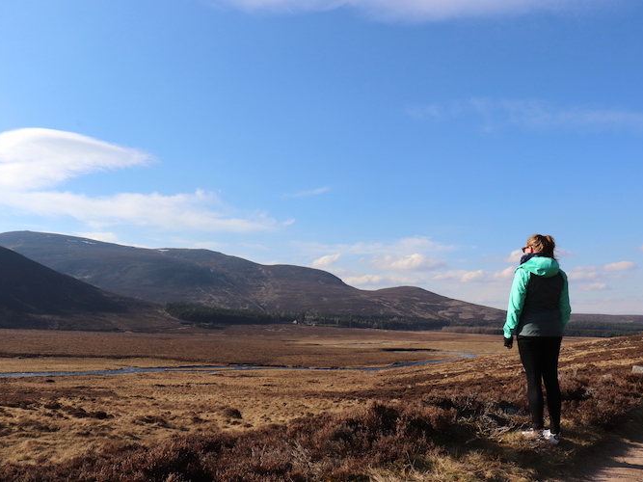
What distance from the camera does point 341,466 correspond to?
606 cm

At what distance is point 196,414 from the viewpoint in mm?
24020

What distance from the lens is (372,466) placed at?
6063mm

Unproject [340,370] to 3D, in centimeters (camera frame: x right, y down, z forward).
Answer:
(289, 1985, 6634)

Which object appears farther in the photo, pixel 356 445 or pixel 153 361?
pixel 153 361

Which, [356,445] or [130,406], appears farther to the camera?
[130,406]

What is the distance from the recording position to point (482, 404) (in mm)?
9443

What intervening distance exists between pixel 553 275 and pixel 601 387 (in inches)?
299

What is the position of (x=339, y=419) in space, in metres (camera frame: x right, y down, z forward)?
(0.32, 3.21, 7.78)

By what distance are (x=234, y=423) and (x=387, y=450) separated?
17166mm

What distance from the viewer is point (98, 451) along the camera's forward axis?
36.9 feet

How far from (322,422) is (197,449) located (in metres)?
2.56

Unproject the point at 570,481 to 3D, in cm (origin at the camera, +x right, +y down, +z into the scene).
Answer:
(327, 317, 581)

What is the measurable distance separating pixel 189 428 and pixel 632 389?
17698 mm

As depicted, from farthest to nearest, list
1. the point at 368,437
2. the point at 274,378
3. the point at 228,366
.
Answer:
the point at 228,366 → the point at 274,378 → the point at 368,437

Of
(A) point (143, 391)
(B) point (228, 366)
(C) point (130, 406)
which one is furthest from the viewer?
(B) point (228, 366)

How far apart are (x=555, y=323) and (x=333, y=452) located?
3.83 m

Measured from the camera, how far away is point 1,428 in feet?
59.8

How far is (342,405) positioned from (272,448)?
20.0 meters

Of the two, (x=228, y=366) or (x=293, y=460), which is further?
(x=228, y=366)

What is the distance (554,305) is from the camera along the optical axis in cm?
623

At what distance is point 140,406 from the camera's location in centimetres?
2723

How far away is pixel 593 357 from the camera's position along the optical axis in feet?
130
